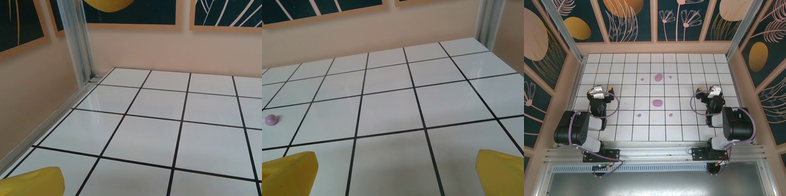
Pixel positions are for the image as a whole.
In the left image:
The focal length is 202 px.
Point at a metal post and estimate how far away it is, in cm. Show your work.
Location: (74, 30)
Endpoints: (65, 35), (87, 30)
Size in the image = sqrt((87 - 65)**2 + (35 - 30)**2) = 23 px
Real size ~ 5.2 cm
Distance = focal length * real size / size in the image = 202 * 5.2 / 23 = 45.7 cm
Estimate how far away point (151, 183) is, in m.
0.235
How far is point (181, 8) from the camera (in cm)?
43.4
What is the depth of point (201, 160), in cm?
26.3
